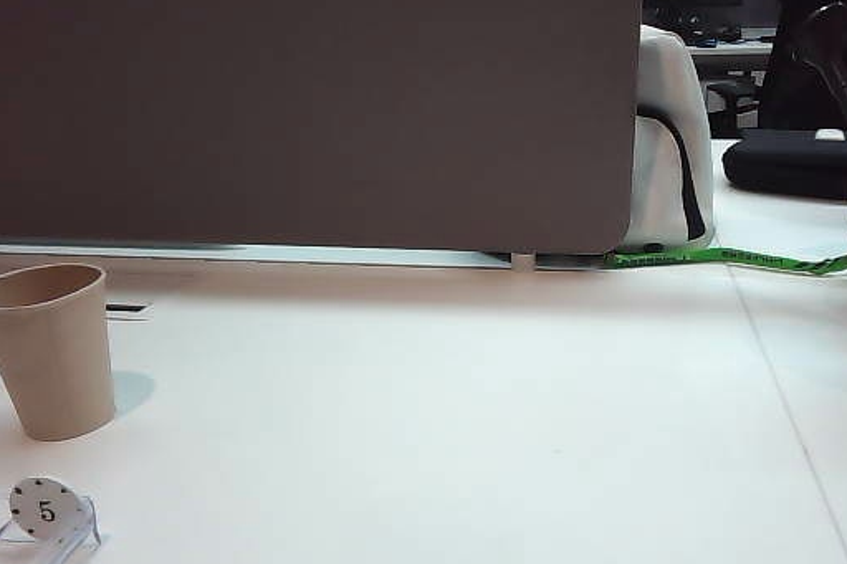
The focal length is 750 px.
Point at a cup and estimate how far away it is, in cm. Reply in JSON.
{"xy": [40, 315], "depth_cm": 42.6}
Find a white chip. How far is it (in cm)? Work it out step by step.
Location: (47, 510)
Edges: (20, 482), (68, 530)
Span in pixels = √((68 - 20)² + (530 - 482)²) = 68 px
Actual span ≈ 3.2 cm
Distance = focal length × actual span / span in pixels = 750 × 3.2 / 68 = 35.3 cm
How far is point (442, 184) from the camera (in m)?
0.70
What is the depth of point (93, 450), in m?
0.45
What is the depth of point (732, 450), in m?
0.44
